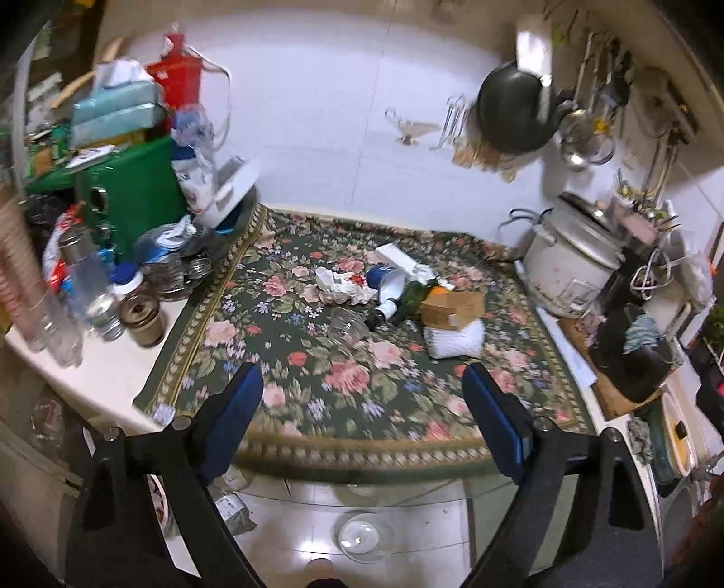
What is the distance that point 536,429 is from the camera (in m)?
0.065

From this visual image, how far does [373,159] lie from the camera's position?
23.11 inches

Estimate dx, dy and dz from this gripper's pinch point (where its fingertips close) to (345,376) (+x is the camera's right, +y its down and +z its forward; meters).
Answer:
(-0.024, 0.084, 0.245)

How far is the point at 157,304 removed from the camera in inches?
12.83

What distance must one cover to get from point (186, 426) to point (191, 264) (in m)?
0.428

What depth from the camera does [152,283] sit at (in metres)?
0.356

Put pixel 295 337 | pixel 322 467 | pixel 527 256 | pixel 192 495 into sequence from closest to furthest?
pixel 192 495 → pixel 322 467 → pixel 295 337 → pixel 527 256

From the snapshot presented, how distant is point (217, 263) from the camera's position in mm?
460

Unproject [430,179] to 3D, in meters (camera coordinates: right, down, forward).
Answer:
(0.163, -0.270, 0.618)

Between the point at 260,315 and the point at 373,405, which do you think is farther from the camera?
the point at 260,315

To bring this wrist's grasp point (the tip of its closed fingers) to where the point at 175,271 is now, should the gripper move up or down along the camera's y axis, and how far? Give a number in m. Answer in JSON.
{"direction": "up", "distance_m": 0.067}

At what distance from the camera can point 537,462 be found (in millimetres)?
52

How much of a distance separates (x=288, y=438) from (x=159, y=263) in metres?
0.328

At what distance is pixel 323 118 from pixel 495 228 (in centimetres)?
53.1

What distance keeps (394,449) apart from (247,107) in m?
0.706

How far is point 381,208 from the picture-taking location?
667 millimetres

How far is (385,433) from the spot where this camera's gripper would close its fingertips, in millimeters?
239

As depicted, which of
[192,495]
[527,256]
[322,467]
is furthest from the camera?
[527,256]

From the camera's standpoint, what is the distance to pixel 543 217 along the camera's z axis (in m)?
0.574

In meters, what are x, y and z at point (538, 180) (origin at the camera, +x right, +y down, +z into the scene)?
(0.475, -0.301, 0.597)

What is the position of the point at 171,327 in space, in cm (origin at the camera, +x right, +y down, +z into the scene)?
(-30.4, 5.7, 36.5)

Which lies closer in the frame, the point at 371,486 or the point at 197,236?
the point at 371,486

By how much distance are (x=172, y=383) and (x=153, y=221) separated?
1.036ft

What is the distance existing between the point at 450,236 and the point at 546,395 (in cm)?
46.3

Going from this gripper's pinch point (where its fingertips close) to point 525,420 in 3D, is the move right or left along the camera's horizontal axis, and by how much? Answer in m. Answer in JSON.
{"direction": "right", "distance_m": 0.052}

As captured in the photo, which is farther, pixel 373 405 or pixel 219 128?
pixel 219 128

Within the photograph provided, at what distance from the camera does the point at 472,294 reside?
1.408ft
